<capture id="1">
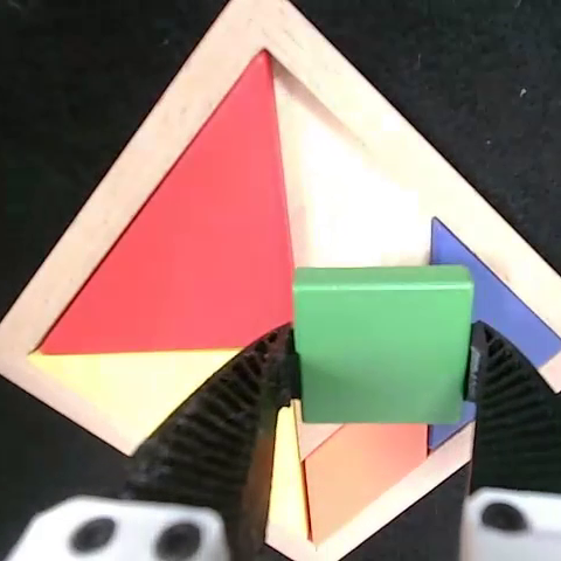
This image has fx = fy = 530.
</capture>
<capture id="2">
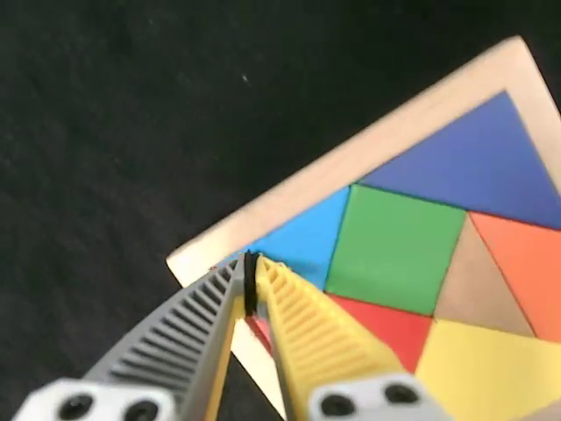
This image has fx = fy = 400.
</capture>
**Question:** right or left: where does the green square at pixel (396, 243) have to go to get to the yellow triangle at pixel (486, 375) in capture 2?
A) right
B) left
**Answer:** A) right

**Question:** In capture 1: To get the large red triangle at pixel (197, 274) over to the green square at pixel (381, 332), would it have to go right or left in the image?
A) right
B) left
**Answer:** A) right

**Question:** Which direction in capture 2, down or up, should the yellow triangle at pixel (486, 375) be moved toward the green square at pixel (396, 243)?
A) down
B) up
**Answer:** B) up

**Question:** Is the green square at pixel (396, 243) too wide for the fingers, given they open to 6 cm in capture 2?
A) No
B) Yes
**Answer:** A) No

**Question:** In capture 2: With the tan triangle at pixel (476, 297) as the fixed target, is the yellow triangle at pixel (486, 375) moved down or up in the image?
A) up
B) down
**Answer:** A) up

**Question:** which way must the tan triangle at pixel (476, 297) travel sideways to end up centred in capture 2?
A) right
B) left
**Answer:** B) left

